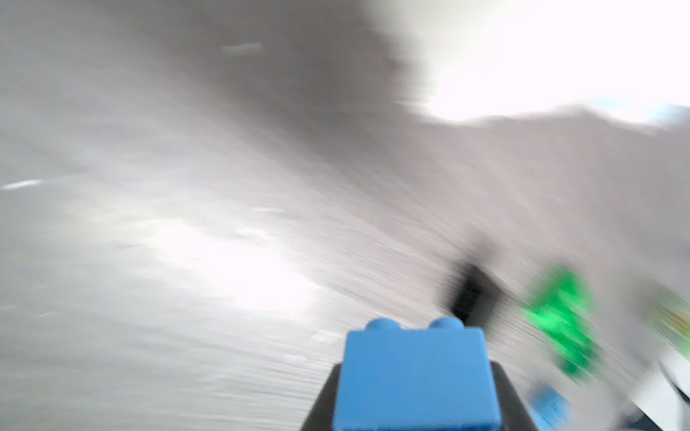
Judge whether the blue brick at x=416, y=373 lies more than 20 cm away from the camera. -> No
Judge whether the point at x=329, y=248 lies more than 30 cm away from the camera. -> No
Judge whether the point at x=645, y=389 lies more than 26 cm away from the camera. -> Yes
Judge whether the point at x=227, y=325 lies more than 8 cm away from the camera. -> Yes
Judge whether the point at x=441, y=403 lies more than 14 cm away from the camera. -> No
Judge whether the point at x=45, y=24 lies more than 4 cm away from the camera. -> Yes
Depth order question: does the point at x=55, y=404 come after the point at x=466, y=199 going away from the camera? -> No
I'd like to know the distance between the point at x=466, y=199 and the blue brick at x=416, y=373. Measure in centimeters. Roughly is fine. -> Approximately 14 cm
